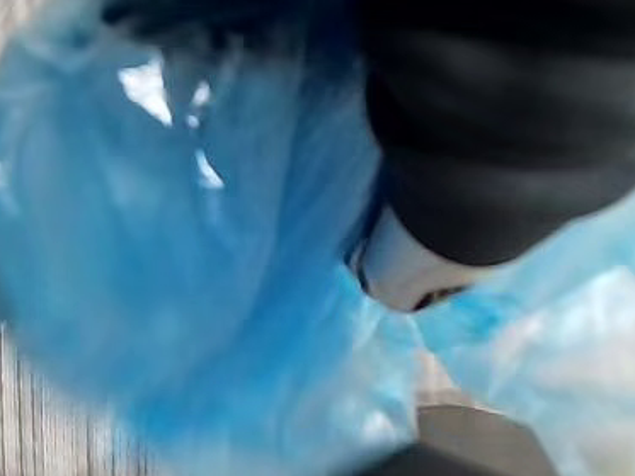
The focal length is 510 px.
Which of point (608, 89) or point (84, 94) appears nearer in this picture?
point (608, 89)

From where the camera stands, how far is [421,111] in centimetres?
6.0

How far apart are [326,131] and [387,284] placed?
0.03 m

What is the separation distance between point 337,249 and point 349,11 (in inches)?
1.94

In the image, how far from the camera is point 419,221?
7.5 cm

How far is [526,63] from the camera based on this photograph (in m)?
0.05

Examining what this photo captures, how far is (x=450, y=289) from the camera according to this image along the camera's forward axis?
0.09 meters

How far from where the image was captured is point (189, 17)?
0.305ft

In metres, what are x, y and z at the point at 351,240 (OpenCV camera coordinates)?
(0.007, 0.000, 0.109)

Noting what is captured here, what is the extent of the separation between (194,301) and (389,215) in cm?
5.8

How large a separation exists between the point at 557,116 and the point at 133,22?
7.8 cm

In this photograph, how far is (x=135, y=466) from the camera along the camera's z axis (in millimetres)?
574

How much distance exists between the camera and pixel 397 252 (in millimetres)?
88

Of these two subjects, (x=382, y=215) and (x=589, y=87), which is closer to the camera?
(x=589, y=87)

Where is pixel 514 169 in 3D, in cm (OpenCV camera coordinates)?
(2.3, -0.8, 6.1)

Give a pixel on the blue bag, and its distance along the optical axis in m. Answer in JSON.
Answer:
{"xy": [177, 272], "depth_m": 0.119}

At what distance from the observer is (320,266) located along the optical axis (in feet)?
0.38
